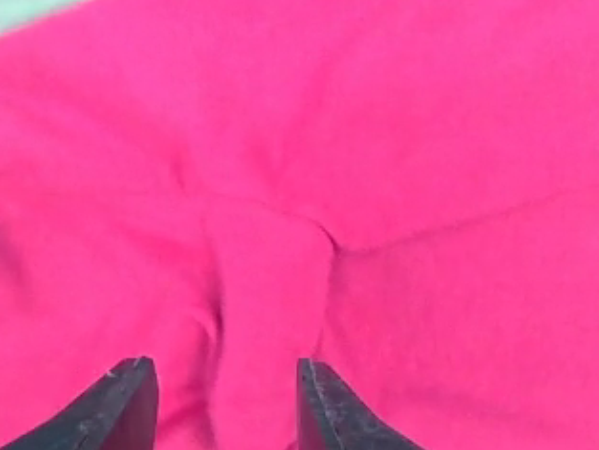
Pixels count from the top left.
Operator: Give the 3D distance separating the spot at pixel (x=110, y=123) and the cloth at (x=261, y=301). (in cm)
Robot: 8.3
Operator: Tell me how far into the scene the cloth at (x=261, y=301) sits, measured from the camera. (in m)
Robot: 0.264
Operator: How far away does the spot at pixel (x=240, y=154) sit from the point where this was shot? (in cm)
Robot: 26.9
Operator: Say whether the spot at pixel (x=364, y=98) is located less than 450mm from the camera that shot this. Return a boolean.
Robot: True
